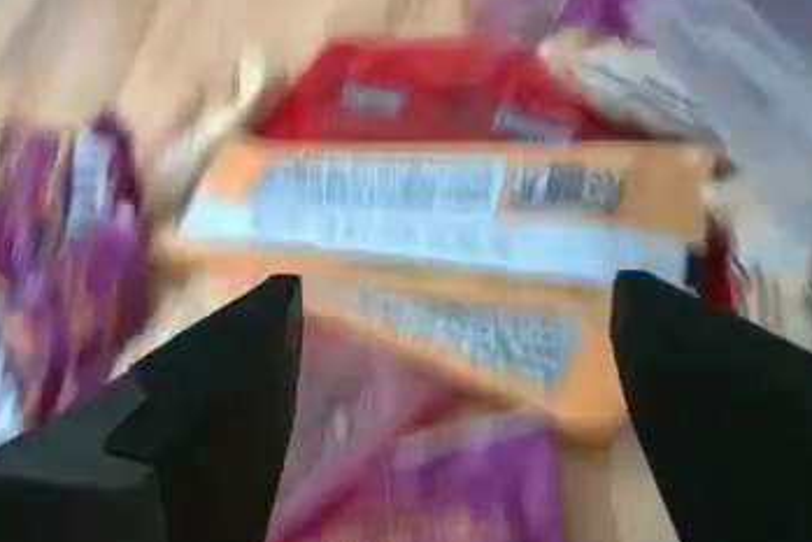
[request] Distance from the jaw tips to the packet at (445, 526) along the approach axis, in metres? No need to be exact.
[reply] around 0.02 m
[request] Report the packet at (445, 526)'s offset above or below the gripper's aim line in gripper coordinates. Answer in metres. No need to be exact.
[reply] 0.07 m down
